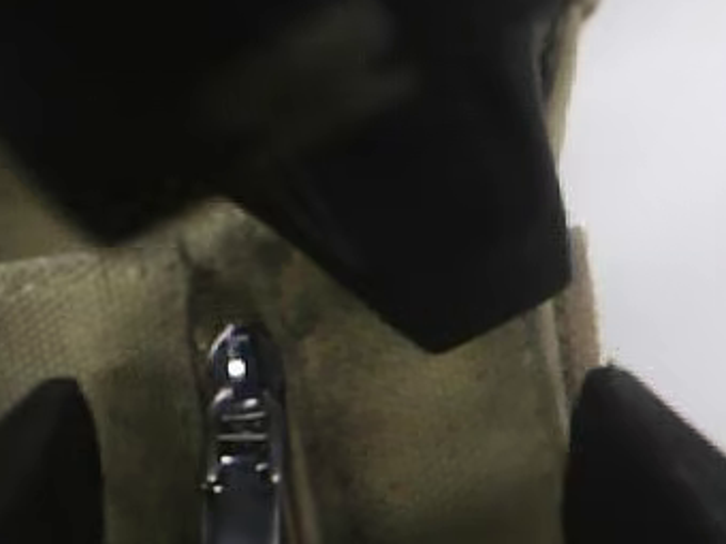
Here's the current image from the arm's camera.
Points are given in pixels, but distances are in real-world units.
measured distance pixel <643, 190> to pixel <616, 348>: 5.4 centimetres
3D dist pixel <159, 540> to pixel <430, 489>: 3.6 centimetres
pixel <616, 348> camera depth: 33.6 centimetres
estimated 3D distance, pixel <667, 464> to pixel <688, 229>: 26.5 centimetres
